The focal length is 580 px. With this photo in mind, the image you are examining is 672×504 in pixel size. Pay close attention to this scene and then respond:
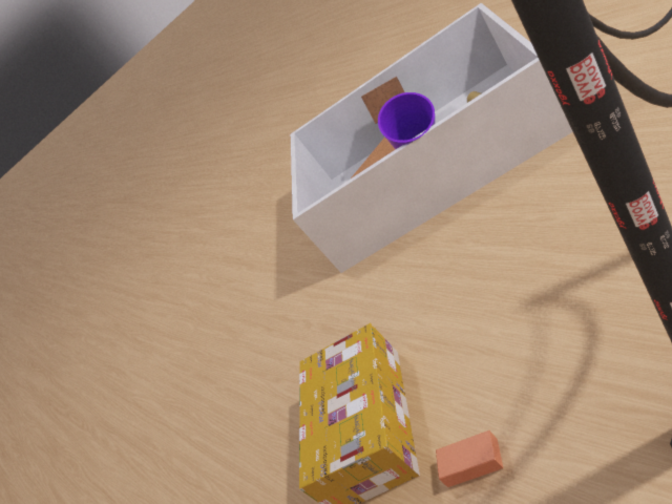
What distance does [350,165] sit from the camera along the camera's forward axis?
1.11m

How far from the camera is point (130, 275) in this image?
142.9 cm

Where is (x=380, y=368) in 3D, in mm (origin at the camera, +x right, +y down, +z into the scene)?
(48, 124, 623)

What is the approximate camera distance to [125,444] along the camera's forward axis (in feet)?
3.05

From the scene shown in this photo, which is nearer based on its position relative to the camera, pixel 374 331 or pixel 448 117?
pixel 374 331

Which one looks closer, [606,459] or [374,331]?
[606,459]

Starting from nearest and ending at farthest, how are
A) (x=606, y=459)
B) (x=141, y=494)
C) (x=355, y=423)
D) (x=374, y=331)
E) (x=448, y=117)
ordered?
(x=606, y=459), (x=355, y=423), (x=374, y=331), (x=448, y=117), (x=141, y=494)

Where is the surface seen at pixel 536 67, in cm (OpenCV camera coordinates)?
(25.6, -23.5, 72.9)

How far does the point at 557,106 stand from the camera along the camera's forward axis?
761 millimetres

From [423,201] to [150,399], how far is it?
54.9 cm

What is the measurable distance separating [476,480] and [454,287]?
0.25 meters

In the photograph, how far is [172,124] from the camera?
7.546ft

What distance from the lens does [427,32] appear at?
53.92 inches

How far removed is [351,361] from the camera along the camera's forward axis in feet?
2.11

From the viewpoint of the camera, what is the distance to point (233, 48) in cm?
263.7

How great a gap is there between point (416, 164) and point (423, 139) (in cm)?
3.8

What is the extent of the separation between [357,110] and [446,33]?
0.665 ft
